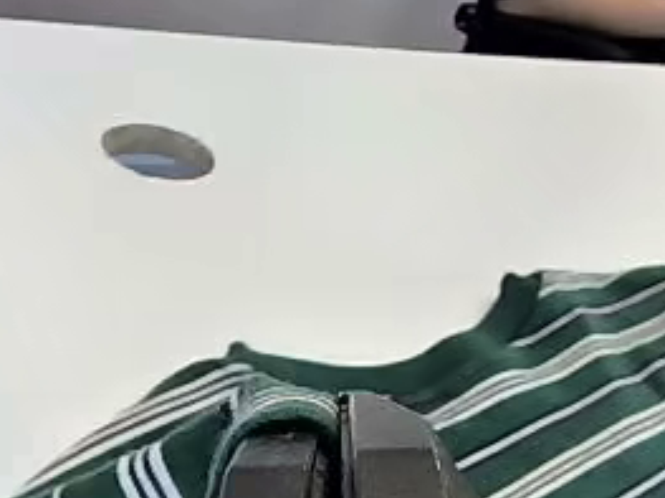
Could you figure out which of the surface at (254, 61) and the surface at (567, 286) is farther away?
The surface at (254, 61).
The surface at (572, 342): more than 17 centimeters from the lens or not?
Yes.
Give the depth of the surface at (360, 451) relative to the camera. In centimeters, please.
7.6 centimeters.
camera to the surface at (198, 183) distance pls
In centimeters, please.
38.7 centimeters.
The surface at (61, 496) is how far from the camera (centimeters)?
14.3 centimeters.
